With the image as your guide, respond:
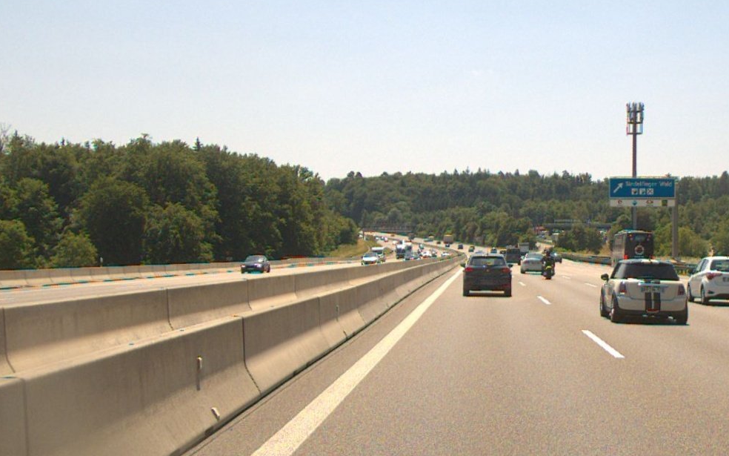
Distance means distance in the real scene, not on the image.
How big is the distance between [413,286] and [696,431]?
3428cm

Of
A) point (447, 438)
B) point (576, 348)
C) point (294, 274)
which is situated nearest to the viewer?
point (447, 438)

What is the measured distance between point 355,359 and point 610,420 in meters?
6.75

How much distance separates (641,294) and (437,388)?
490 inches

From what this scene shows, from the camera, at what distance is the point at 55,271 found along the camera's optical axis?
70.4 m

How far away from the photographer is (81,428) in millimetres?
7253

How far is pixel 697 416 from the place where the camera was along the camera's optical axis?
36.6ft

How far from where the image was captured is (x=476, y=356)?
17717mm

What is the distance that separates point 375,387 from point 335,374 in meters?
1.64

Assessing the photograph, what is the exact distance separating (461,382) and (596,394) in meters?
1.87

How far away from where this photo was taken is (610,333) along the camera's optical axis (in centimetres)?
2251

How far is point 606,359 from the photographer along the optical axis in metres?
17.2

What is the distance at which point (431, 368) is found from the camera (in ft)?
52.6

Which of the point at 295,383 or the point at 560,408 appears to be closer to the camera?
the point at 560,408

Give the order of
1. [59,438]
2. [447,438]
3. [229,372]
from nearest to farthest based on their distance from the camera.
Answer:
[59,438] → [447,438] → [229,372]

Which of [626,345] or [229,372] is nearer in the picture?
[229,372]

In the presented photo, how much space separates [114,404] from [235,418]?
10.6 ft

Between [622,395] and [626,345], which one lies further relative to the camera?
[626,345]

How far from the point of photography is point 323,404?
1221 centimetres

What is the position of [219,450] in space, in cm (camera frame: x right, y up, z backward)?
(-110, -163, -938)

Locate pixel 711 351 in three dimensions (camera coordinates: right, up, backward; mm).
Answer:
(5509, -1866, -18571)

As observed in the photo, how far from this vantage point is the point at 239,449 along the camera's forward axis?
9423mm

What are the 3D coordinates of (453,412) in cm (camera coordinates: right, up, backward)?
(85, -170, -1148)
